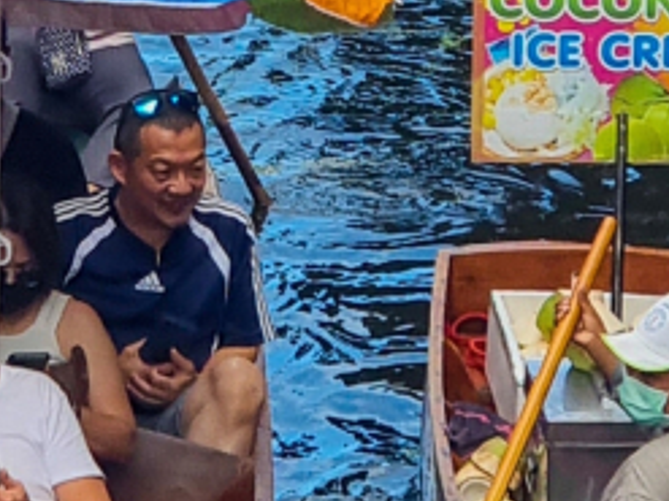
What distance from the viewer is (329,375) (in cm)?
1036

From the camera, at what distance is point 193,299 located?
8.07 meters

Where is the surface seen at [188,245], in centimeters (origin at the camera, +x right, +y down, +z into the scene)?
(-50, -2, 803)

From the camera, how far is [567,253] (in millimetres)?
9341

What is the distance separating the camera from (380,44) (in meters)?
14.2

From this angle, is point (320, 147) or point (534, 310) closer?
point (534, 310)

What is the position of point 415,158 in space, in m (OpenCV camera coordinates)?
(0.43, -0.49, 12.65)

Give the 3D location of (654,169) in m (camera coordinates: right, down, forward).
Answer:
(1.67, -0.43, 12.48)

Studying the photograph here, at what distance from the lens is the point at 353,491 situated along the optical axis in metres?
9.42

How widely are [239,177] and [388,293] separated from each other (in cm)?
153

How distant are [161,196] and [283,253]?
3735mm

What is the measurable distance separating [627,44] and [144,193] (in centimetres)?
166

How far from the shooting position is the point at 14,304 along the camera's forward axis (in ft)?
25.3

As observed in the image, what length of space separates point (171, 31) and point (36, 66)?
2.83 m

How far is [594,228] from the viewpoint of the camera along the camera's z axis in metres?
11.9

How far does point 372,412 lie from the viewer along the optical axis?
1003cm

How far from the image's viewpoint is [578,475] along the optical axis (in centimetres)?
784

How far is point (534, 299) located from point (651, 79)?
1308mm

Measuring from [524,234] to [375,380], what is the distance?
180cm
